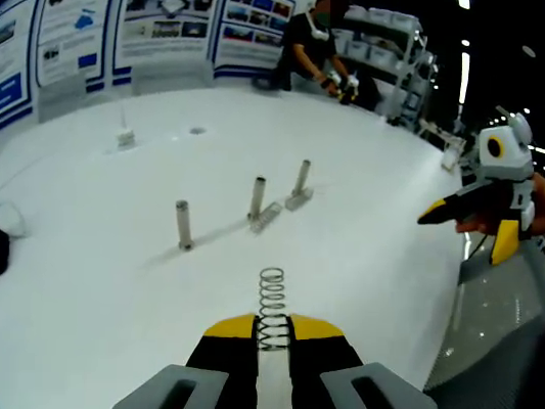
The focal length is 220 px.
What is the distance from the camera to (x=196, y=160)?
1.187ft

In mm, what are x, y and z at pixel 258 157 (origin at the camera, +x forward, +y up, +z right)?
(408, 89, -27)

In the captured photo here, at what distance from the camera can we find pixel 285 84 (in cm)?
135.4

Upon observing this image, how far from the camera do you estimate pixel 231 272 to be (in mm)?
205

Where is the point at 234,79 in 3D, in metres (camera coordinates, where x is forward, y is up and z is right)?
(2.131, 1.415, -0.415)

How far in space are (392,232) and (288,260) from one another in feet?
0.63

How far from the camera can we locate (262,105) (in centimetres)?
78.1

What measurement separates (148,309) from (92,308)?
0.06 metres

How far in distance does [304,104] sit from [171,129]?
726 mm

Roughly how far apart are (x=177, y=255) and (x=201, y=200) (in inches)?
3.71

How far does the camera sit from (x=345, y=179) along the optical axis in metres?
0.41

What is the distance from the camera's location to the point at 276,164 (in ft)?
1.32

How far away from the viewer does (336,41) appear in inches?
82.56

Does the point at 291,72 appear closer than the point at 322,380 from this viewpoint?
No

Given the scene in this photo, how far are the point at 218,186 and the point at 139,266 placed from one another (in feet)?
0.54

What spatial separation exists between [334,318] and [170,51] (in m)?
2.24

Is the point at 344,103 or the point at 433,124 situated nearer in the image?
the point at 344,103

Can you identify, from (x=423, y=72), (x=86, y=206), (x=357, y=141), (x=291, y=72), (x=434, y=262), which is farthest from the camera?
(x=423, y=72)

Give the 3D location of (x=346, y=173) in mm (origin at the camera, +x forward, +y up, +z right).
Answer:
(439, 67, 156)

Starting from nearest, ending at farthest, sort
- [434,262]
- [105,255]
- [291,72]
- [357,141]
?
[105,255] < [434,262] < [357,141] < [291,72]

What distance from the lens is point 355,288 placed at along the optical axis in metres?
0.21

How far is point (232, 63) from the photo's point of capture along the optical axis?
1.99 metres

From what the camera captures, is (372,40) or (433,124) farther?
(433,124)
